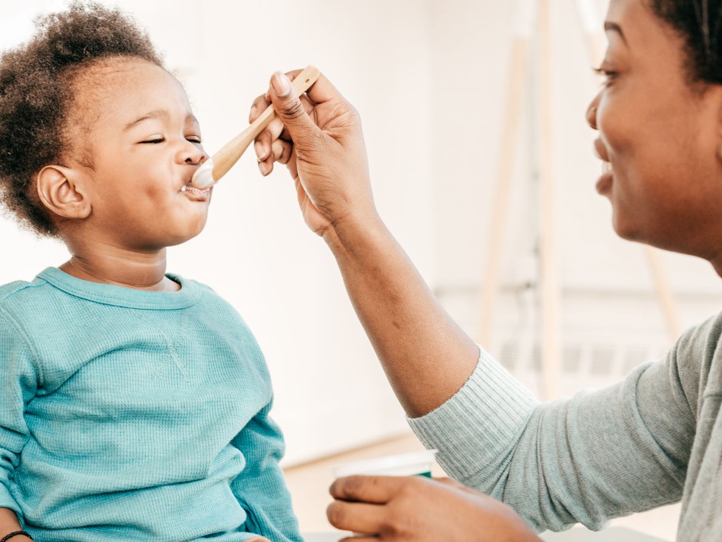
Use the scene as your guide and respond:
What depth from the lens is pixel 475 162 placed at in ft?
12.4

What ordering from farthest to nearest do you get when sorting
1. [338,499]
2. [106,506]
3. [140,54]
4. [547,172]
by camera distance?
[547,172], [140,54], [106,506], [338,499]

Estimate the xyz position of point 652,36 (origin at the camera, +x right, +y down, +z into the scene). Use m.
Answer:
(0.22, -0.18, 0.88)

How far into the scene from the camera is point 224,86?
9.99ft

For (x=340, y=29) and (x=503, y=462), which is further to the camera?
(x=340, y=29)

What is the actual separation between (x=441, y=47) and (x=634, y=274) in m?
0.96

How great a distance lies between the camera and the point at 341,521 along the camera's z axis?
815 mm

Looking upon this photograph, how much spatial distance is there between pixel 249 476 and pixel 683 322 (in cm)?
236

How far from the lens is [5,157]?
1.30m

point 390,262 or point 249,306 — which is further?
point 249,306

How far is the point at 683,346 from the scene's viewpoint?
1.11 m

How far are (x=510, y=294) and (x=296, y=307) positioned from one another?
80cm

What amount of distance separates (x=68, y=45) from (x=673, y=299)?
2.36m

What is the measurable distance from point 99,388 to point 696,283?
8.26 feet

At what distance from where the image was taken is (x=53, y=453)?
113 centimetres

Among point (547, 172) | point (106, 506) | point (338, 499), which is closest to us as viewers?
point (338, 499)

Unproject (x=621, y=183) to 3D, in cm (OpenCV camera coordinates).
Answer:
(20, -7, 93)

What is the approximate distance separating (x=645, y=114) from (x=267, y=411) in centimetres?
58

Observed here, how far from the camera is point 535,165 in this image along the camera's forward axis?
3.68 metres

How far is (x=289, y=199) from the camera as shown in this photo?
3284 mm

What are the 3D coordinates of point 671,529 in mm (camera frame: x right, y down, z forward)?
(736, 610, 2839)

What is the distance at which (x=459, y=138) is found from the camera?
12.5 feet

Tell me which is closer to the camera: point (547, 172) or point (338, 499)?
point (338, 499)
